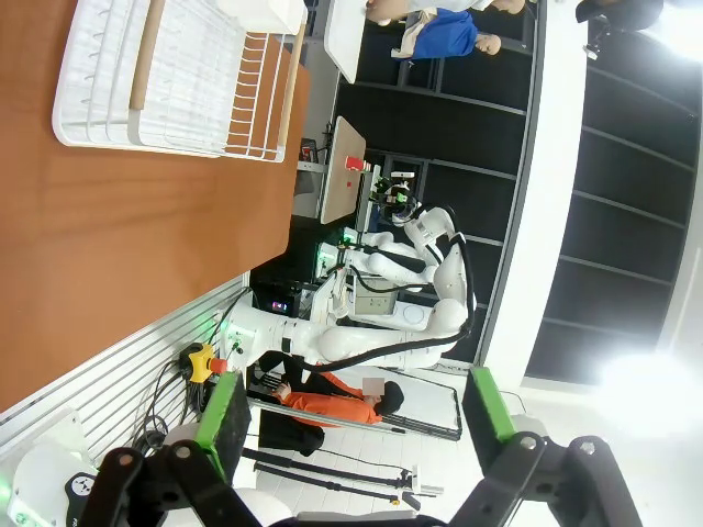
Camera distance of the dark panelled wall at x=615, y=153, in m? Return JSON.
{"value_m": 3.86}

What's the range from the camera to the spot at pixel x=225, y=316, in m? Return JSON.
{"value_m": 1.08}

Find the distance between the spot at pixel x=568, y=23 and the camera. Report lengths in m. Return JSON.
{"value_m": 3.58}

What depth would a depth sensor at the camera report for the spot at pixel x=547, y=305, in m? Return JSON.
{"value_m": 4.31}

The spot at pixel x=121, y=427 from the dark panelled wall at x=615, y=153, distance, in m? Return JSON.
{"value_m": 5.12}

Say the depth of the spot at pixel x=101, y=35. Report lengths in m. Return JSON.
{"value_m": 0.34}

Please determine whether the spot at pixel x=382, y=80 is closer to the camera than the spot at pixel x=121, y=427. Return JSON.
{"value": false}

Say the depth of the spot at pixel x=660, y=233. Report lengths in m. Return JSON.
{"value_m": 3.86}

